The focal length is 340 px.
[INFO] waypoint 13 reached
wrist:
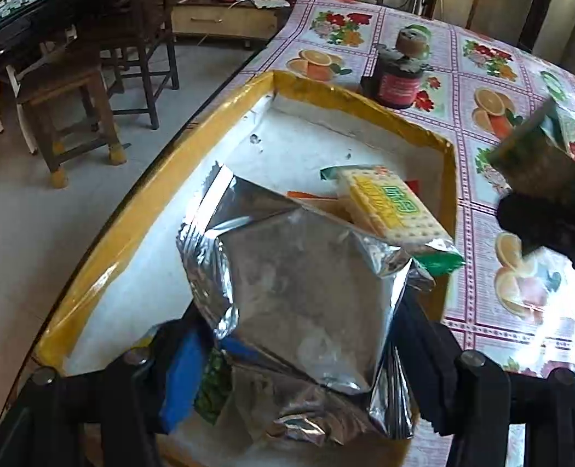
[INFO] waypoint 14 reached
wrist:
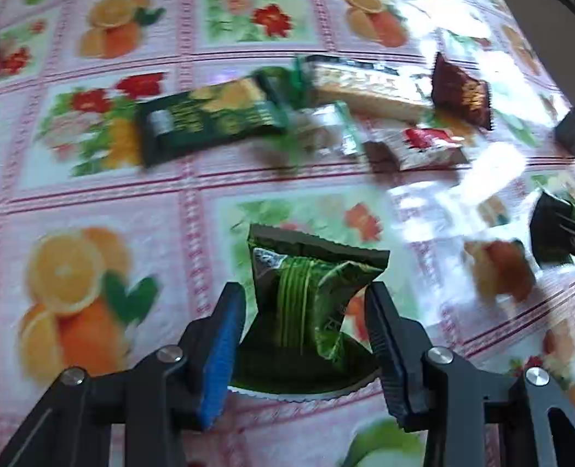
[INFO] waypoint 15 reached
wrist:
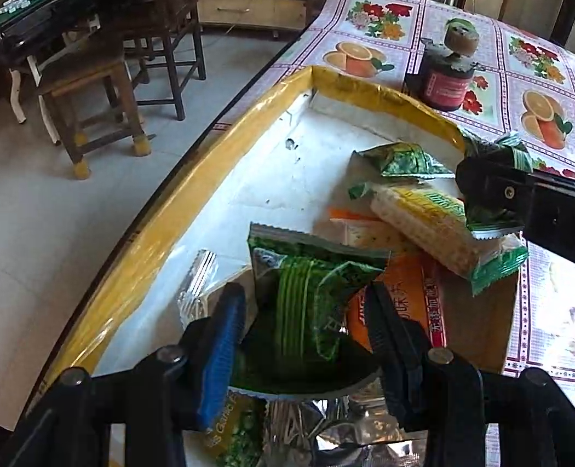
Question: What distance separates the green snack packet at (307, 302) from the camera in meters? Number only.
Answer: 0.100

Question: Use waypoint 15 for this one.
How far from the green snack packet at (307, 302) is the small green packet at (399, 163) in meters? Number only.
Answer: 0.141

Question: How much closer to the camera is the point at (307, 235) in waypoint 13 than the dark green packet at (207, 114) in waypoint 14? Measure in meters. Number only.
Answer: 0.077

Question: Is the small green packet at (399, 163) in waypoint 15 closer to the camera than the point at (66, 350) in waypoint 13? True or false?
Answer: False.

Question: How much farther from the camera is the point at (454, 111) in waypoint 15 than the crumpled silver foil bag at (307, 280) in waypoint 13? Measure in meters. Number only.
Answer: 0.206

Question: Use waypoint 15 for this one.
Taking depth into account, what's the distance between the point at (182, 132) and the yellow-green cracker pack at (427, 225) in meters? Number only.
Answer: 1.427

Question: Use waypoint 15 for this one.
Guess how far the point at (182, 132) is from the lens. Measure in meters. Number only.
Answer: 1.410

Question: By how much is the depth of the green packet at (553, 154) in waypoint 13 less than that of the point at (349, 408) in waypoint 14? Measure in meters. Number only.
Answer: 0.029

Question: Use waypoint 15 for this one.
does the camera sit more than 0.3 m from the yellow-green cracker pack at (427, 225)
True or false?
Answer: False.

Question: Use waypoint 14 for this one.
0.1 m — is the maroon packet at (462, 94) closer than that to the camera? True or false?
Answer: False.

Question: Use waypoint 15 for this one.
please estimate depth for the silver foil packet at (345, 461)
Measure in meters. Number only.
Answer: 0.113

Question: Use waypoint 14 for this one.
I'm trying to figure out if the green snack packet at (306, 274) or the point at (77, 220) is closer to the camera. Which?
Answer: green snack packet at (306, 274)

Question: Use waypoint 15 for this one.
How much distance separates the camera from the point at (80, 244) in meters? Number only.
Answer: 1.075

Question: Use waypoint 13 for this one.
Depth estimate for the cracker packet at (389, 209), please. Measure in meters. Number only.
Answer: 0.201

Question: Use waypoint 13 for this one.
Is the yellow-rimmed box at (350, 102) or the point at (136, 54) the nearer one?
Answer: yellow-rimmed box at (350, 102)

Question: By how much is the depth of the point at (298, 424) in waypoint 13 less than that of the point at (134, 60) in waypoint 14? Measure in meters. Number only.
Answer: 0.097

